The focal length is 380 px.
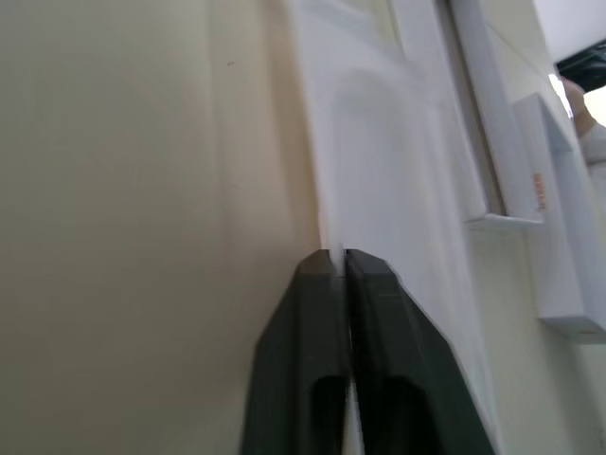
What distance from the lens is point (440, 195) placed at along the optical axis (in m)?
0.17

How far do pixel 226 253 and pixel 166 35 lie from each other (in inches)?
2.32

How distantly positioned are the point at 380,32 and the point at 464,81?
112mm

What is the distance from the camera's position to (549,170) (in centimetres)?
26.7

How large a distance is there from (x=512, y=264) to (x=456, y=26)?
0.573ft

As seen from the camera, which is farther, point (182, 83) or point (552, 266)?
point (552, 266)

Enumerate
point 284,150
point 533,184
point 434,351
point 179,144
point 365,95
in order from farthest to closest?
1. point 533,184
2. point 365,95
3. point 284,150
4. point 179,144
5. point 434,351

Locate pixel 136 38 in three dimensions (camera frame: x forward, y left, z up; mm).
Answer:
(90, 41, 47)

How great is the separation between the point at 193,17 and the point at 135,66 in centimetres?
2.8

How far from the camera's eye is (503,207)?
9.78 inches

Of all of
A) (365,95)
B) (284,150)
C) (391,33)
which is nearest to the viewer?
(284,150)

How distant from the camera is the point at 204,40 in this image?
105 mm

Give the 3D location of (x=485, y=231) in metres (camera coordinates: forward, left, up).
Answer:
(0.211, -0.103, -0.001)

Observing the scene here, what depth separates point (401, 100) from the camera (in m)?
0.17

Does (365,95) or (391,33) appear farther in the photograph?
(391,33)

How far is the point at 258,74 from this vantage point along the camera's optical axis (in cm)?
11.5

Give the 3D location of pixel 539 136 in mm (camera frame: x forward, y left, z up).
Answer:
(278, -178, 70)

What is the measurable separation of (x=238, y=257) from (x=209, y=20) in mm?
71

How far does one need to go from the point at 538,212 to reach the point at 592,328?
9.7cm

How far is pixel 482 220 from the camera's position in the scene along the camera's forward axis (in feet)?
0.62

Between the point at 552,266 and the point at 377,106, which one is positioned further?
the point at 552,266

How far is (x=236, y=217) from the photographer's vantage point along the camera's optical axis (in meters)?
0.10

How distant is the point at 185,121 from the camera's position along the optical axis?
3.70 inches
